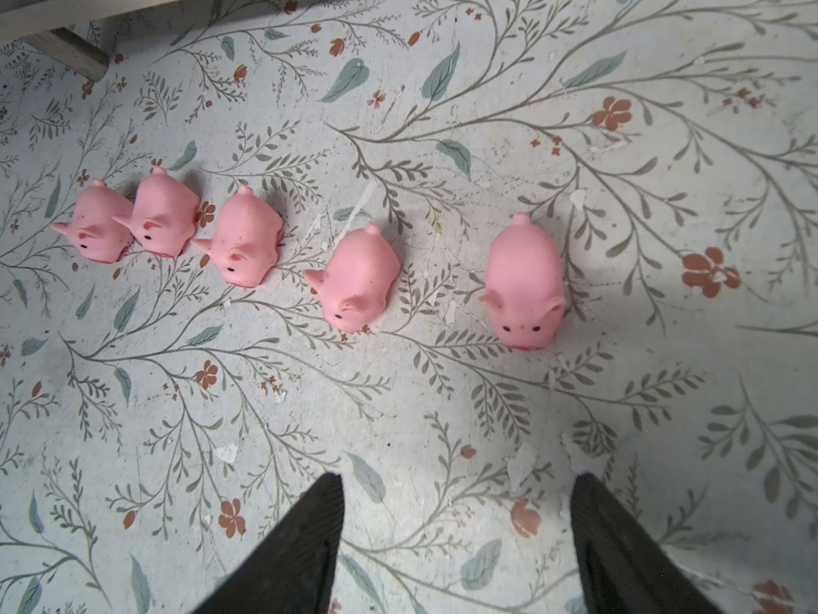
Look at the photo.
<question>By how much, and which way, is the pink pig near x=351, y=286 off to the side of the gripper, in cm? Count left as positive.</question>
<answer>+4.6</answer>
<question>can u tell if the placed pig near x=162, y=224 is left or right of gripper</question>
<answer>left</answer>
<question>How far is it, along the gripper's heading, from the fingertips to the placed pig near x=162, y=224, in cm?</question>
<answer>14.3</answer>
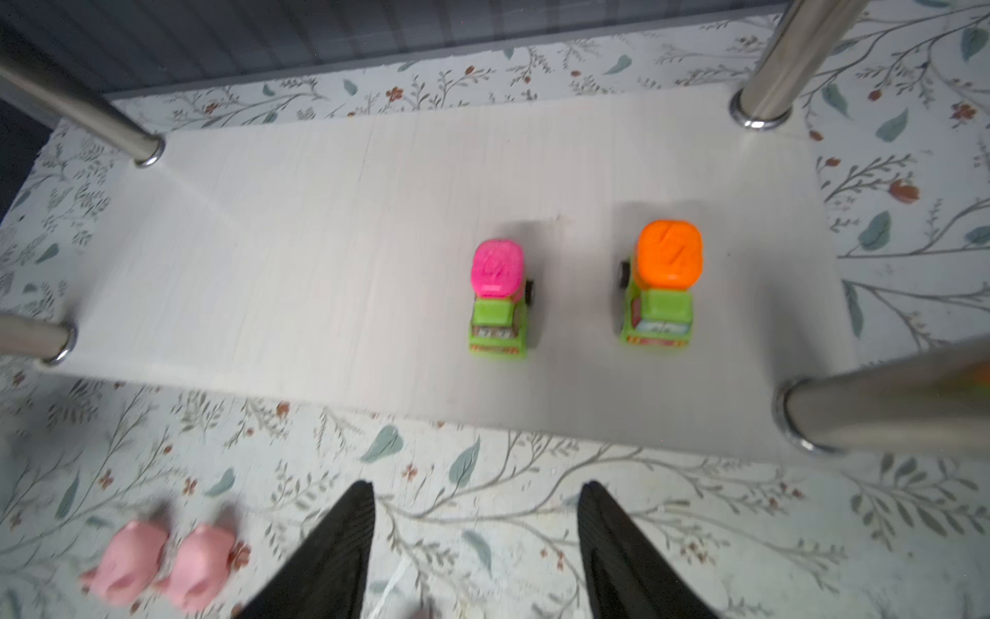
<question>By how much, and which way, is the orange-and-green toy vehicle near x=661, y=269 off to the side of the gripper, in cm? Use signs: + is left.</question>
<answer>-7.9</answer>
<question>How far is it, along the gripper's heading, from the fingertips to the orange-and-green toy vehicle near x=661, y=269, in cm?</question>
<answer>7.3</answer>
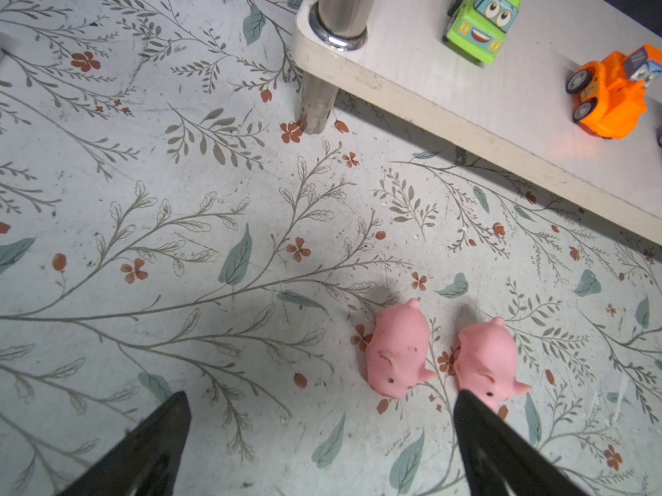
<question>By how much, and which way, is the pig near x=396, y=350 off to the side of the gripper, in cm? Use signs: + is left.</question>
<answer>-4.0</answer>
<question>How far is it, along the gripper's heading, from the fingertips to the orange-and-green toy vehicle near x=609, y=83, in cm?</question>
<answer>12.1</answer>
